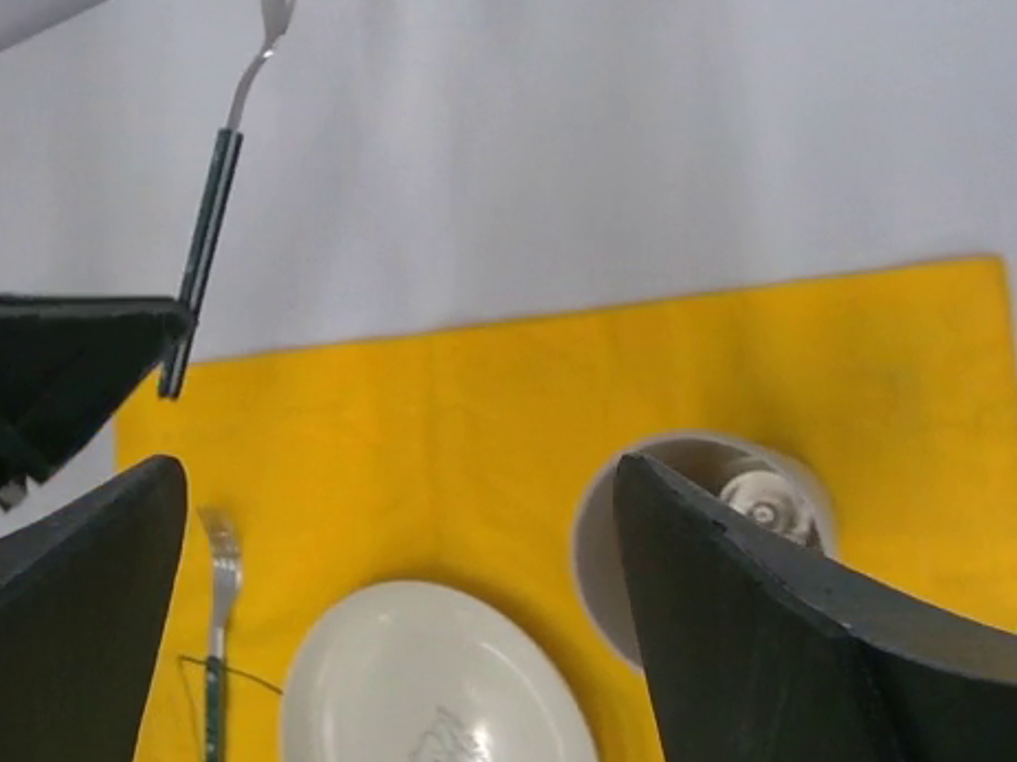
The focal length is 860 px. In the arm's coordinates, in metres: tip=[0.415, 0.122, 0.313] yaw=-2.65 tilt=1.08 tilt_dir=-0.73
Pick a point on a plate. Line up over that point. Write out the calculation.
Plate: pixel (442, 743)
Spot straight below the gripper: (738, 452)
Error right in the image ≈ -0.161 m
Error up in the image ≈ -0.160 m
Image right, in the arm's axes = (cos(yaw), sin(yaw)) = (cos(-2.65), sin(-2.65)) = (-0.882, -0.472)
Image up, in the arm's axes = (-sin(yaw), cos(yaw)) = (0.472, -0.882)
Move = error right · image right + error up · image up = -0.161 · (-0.882, -0.472) + (-0.160) · (0.472, -0.882) = (0.066, 0.217) m
Target = tip + move = (0.415, 0.122) + (0.066, 0.217) = (0.481, 0.339) m
Distance to move = √(0.066² + 0.217²) = 0.227 m
Lined up to begin with (within 0.02 m)? 0.227 ≥ 0.02, so no
